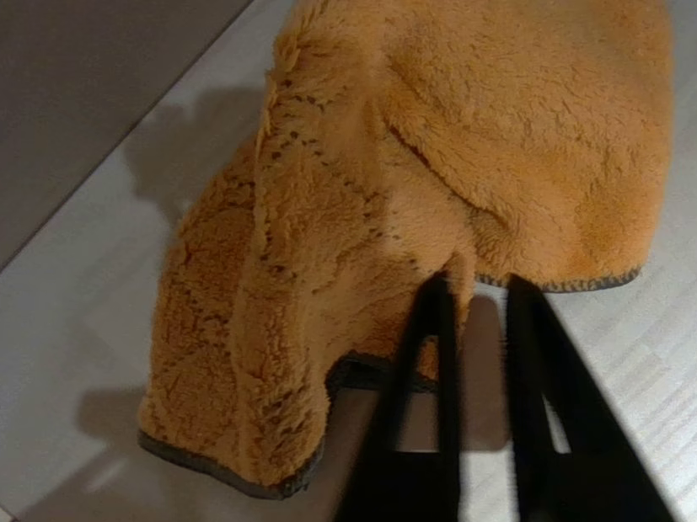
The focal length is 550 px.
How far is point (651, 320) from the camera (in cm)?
19.1
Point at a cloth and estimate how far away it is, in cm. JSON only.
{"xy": [458, 143], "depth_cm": 14.9}
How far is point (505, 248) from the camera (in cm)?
16.9
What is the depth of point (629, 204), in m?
0.163
